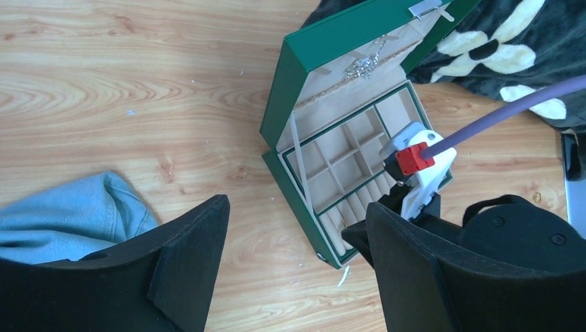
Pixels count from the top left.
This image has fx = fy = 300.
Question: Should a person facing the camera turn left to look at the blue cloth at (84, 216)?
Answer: no

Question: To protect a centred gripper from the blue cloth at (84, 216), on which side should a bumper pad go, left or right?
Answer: left

